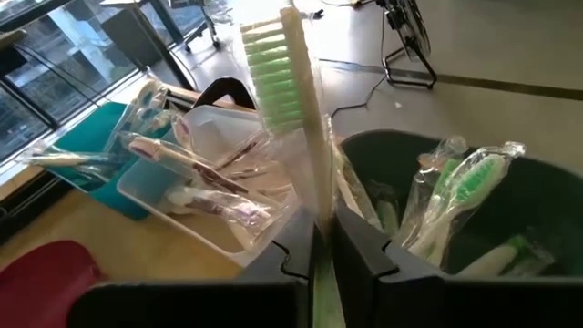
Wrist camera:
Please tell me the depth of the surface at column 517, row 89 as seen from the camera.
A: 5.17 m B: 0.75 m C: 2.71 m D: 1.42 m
D
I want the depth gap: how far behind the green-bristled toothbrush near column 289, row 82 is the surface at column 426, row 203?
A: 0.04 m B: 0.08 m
B
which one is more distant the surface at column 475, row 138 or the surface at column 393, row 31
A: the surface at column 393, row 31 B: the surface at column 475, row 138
A
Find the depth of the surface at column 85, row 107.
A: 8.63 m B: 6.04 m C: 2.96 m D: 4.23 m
C
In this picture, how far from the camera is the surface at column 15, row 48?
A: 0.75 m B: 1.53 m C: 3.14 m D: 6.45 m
A
